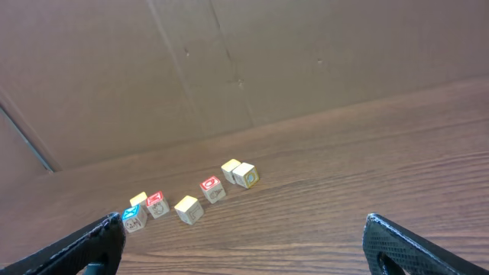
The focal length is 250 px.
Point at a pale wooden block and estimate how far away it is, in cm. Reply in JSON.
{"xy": [189, 209], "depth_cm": 38.8}
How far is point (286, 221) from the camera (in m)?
0.338
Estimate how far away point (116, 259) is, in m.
0.090
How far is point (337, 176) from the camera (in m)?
0.382
